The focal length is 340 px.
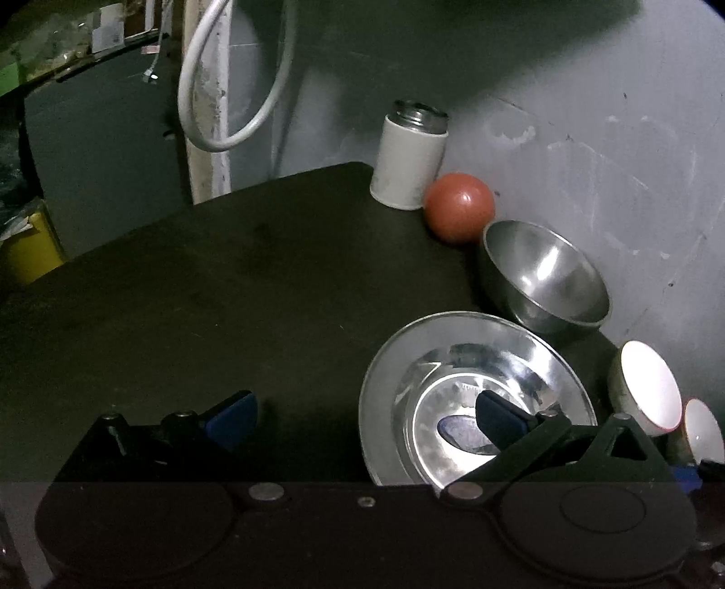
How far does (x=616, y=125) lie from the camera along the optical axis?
7.62 inches

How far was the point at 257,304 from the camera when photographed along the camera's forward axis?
0.23 meters

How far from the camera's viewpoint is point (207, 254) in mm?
255

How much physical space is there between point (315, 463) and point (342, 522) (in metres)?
0.13

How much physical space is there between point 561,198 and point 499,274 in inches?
4.96

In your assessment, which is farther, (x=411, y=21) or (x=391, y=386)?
(x=411, y=21)

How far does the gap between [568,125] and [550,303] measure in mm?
164

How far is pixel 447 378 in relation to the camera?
20.8 cm

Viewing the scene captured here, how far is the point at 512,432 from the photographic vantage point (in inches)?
4.51

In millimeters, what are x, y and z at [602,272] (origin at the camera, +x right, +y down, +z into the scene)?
(223, -38, 265)

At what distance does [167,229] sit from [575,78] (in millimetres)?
389

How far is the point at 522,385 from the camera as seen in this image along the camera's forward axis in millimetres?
209

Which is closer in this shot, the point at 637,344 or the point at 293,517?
the point at 293,517

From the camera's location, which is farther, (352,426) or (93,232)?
(93,232)

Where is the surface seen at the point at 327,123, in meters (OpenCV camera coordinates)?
(-0.060, -0.277, 0.444)

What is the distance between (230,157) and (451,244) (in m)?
0.45

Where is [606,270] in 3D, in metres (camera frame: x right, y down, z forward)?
(0.225, -0.039, 0.261)

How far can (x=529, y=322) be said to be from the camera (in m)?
0.23

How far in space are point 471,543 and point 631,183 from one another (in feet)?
1.00

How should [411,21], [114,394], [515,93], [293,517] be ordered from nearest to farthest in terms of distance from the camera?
1. [293,517]
2. [114,394]
3. [515,93]
4. [411,21]

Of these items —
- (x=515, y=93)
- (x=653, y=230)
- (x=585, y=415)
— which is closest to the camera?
(x=585, y=415)

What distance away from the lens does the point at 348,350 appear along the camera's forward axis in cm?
22.0

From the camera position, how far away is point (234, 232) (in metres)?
0.28
